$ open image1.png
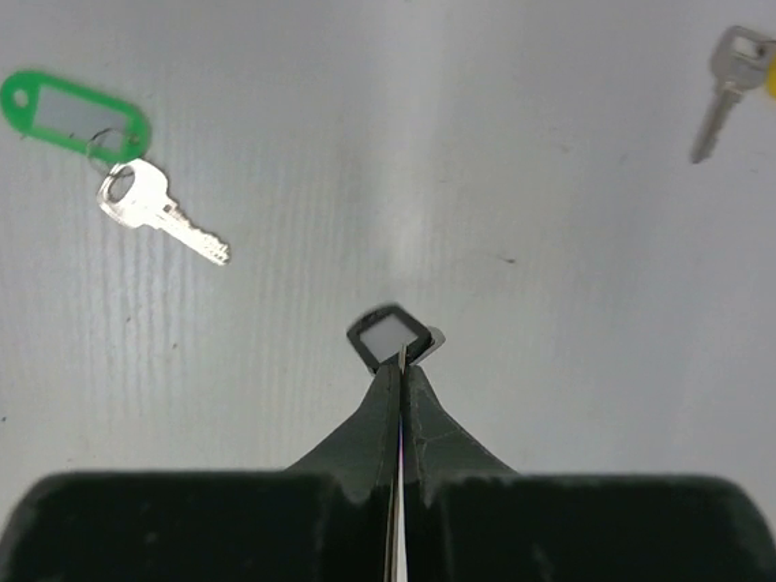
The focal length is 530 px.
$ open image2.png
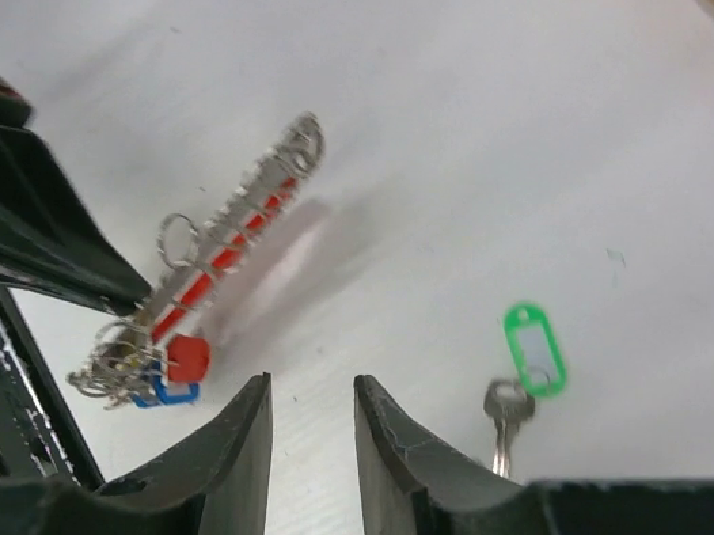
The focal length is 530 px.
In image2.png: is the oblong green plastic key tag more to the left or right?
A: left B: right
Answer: B
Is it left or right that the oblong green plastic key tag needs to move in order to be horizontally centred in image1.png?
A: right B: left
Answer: A
